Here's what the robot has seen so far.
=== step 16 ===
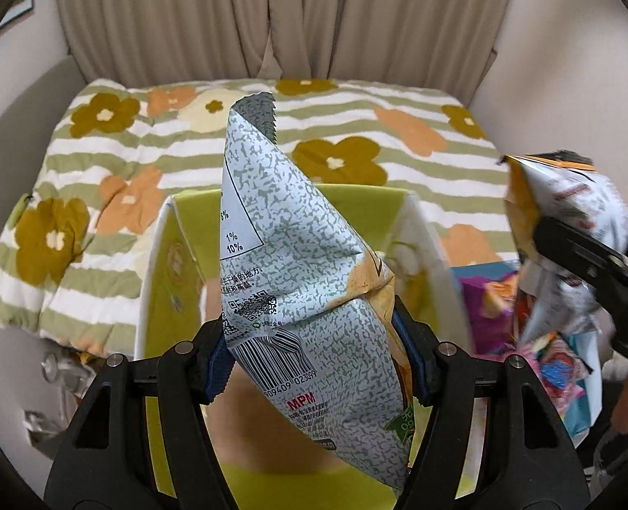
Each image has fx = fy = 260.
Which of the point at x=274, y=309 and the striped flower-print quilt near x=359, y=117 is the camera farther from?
the striped flower-print quilt near x=359, y=117
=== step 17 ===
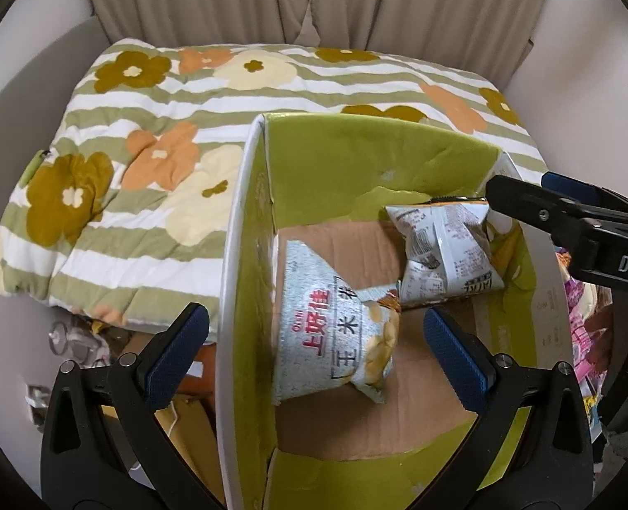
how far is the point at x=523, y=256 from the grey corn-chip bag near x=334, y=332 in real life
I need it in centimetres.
20.8 centimeters
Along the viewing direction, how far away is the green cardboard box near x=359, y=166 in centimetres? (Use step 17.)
22.8 centimeters
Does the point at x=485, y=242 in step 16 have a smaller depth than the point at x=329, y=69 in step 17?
yes
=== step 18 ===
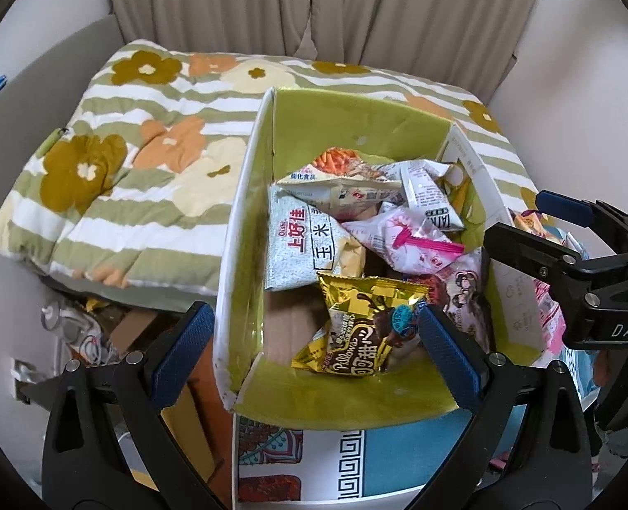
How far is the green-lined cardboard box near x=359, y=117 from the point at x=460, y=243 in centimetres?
21.1 centimeters
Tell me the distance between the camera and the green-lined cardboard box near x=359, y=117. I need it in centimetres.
29.5 centimeters
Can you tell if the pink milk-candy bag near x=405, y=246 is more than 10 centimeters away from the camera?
yes
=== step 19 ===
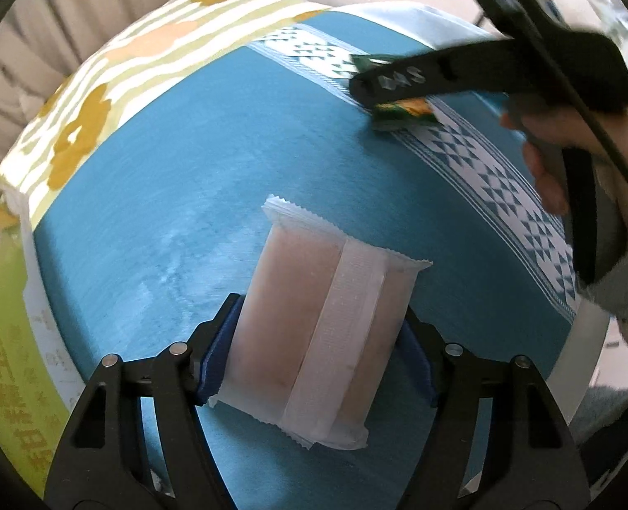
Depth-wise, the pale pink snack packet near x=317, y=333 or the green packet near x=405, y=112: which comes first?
the pale pink snack packet
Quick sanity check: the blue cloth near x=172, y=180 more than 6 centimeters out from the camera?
yes
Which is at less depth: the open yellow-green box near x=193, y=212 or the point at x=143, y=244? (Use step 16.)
the open yellow-green box near x=193, y=212
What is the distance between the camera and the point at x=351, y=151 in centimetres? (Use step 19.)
15.0 centimeters
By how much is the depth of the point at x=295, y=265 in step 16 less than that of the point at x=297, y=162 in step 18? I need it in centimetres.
26.7 centimeters
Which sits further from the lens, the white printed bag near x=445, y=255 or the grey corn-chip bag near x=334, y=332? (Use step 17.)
the white printed bag
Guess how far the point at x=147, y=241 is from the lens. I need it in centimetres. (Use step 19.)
13.5 centimeters
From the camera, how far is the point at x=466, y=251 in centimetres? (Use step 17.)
21.1 centimeters
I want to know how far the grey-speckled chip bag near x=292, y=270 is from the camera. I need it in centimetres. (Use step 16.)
7.9 centimeters
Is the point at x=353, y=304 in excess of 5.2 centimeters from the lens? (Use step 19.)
yes
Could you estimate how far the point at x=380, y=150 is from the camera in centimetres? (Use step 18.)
33.6 centimeters
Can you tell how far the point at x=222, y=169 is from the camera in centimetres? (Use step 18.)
62.3 centimeters
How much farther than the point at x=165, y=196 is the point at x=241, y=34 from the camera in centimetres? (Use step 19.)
31.1 centimeters
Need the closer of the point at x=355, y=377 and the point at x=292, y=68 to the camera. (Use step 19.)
the point at x=355, y=377
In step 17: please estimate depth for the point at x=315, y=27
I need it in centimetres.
85.8 centimeters
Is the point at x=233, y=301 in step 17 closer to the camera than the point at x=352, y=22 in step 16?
yes
